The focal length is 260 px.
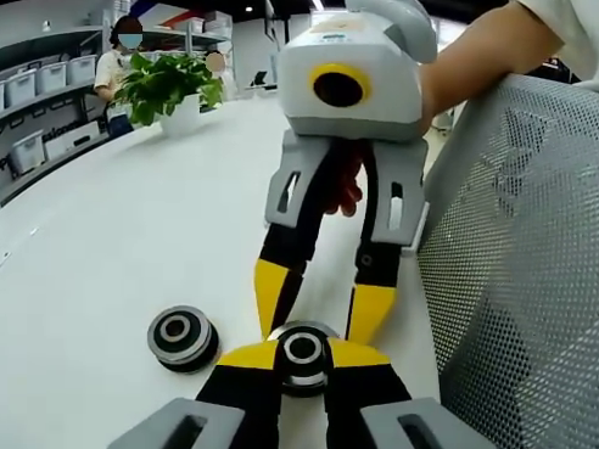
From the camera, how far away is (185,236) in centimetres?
24.7

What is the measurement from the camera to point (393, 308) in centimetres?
16.3

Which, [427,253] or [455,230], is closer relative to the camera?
[455,230]

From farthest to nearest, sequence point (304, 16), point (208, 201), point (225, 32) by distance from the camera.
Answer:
point (304, 16), point (225, 32), point (208, 201)

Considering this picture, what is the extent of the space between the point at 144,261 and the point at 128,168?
40.4 cm

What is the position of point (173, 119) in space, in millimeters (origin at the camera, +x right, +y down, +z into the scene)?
(-395, -323, 688)

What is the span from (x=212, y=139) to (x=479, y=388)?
0.693 metres

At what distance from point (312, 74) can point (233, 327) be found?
152mm

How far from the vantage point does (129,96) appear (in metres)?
0.585

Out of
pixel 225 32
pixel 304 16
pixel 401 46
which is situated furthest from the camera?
pixel 304 16

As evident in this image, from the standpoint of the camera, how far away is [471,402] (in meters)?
0.102

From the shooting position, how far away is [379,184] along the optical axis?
0.132 m

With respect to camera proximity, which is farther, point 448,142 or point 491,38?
point 448,142

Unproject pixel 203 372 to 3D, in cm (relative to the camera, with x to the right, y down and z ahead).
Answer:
(-5.7, 8.7, 12.6)

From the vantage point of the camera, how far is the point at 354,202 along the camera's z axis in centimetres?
18.9

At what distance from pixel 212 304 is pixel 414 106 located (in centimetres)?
17.6

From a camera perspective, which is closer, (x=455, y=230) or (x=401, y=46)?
(x=401, y=46)

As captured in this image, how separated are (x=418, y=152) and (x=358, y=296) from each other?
0.085 metres

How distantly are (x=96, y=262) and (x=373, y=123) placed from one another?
28.7 centimetres

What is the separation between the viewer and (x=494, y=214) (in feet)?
0.524

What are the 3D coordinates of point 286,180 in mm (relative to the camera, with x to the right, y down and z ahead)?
(-8, -26, 153)

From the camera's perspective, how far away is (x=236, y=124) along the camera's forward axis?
782 millimetres

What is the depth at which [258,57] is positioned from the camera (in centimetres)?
462.4
